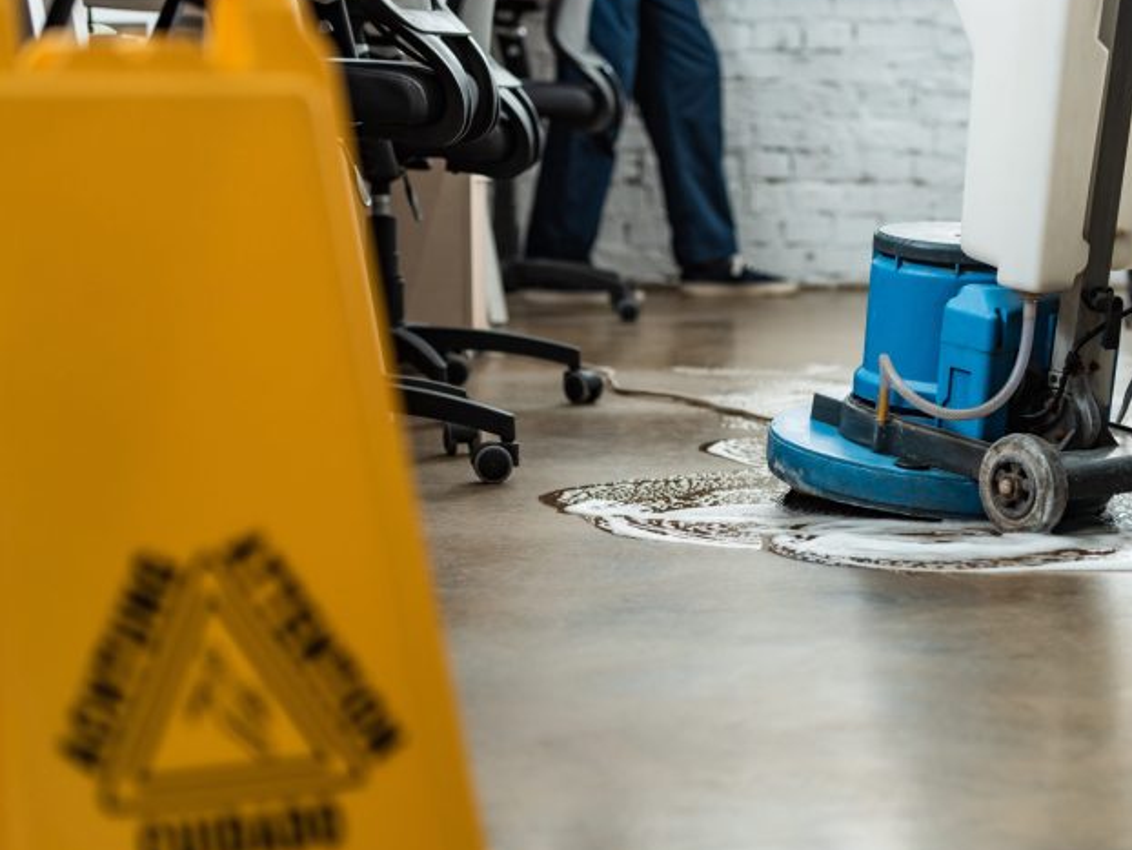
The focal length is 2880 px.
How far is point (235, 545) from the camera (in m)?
2.507
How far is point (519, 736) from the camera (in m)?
2.961
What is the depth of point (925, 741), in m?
2.949
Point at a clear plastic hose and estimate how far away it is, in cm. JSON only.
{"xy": [963, 412], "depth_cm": 359.2}
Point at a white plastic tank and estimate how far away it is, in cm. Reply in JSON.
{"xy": [1058, 53], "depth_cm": 348.8}
